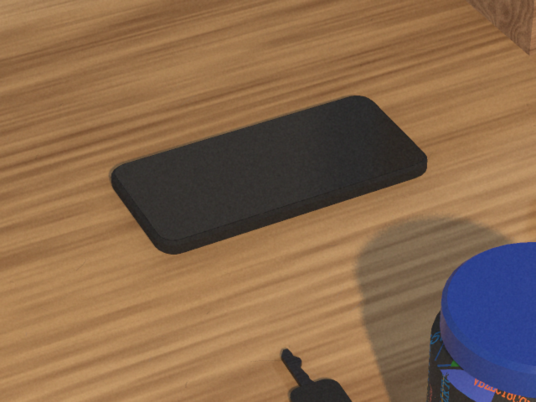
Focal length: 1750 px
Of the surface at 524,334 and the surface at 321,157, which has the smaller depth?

the surface at 524,334

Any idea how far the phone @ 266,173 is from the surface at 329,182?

3.1 cm

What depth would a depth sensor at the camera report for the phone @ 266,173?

83.3 cm

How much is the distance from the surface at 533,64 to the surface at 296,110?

13.1 cm

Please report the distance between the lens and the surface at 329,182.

82.7 cm

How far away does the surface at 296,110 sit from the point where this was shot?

88.9 cm

